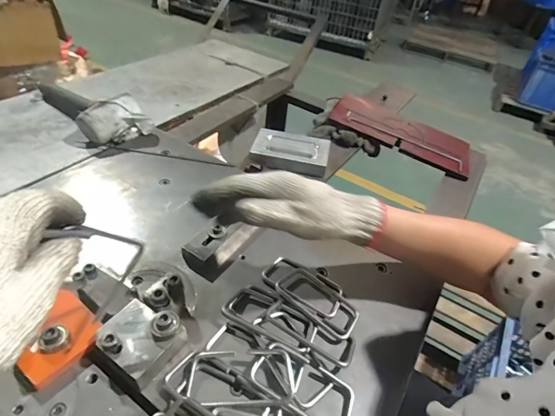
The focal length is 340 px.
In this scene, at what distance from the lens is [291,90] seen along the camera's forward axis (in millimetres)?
976

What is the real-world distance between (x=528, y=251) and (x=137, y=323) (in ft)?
1.381

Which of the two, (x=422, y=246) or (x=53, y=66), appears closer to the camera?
(x=422, y=246)

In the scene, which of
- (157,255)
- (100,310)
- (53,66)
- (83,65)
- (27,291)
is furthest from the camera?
(53,66)

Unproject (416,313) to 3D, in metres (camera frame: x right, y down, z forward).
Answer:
(0.177, 0.133, 0.437)

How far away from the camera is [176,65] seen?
101.5 centimetres

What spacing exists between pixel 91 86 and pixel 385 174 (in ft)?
2.535

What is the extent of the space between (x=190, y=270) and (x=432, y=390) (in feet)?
1.596

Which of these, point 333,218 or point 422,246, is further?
point 422,246

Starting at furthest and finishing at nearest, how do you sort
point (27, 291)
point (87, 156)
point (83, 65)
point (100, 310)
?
1. point (83, 65)
2. point (87, 156)
3. point (100, 310)
4. point (27, 291)

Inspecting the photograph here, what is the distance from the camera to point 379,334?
0.407m

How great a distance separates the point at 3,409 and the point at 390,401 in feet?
1.226

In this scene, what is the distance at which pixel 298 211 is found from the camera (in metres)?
0.320

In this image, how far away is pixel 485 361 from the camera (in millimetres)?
1019

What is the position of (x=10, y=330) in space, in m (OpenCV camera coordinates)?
(-0.136, 0.062, 0.175)

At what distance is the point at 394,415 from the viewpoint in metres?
0.350

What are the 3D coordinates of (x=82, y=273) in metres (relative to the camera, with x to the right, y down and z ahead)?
(-0.227, 0.076, 0.402)

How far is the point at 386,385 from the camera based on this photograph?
0.367 m

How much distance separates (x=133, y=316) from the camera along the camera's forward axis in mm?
365

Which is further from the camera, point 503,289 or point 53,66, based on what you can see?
point 53,66

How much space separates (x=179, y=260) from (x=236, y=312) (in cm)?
10.8

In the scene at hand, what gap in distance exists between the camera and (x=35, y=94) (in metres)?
0.769

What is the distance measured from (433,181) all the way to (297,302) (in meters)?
0.494
